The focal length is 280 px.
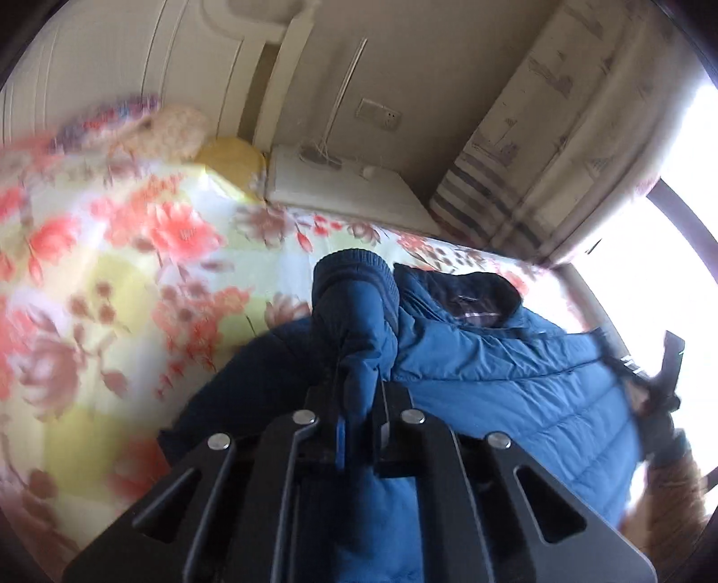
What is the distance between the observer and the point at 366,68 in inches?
27.79

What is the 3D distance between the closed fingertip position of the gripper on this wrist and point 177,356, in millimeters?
130

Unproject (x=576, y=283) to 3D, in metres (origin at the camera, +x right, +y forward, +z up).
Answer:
(0.578, 0.563, 0.030)

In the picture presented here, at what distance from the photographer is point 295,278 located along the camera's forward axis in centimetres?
25.6

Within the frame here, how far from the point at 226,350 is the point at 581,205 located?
746mm

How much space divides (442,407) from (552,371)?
0.514ft

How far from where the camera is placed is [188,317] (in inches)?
7.21

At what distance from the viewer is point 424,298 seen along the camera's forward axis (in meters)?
0.246

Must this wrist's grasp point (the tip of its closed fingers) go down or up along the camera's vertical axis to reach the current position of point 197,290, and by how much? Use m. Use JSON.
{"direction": "up", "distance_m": 0.038}

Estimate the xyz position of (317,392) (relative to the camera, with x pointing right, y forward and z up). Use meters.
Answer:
(-0.015, 0.097, -0.036)

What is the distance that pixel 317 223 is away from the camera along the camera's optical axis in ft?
1.078

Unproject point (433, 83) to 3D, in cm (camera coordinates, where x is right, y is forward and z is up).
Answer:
(28.0, 77.5, 78.3)

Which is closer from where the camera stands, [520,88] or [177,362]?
[177,362]

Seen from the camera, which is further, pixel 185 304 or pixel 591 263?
pixel 591 263

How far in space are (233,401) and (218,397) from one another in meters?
0.011

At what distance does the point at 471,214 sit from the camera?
0.858 m

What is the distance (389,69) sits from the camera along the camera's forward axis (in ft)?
2.353

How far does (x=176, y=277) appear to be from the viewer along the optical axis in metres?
0.193

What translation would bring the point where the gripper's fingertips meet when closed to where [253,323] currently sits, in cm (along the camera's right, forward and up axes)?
(-8.2, 7.7, 1.2)

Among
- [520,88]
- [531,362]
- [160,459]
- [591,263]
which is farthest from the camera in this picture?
[591,263]

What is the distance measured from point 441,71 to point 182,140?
2.936 ft

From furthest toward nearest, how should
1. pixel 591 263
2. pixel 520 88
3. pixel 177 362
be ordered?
pixel 591 263
pixel 520 88
pixel 177 362

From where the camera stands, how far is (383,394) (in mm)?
97

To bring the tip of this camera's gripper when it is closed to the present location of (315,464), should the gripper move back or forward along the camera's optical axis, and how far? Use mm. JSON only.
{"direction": "back", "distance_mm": 63}

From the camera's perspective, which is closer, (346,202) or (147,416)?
(147,416)

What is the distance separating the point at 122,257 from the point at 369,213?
0.636m

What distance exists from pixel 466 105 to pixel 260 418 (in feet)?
3.938
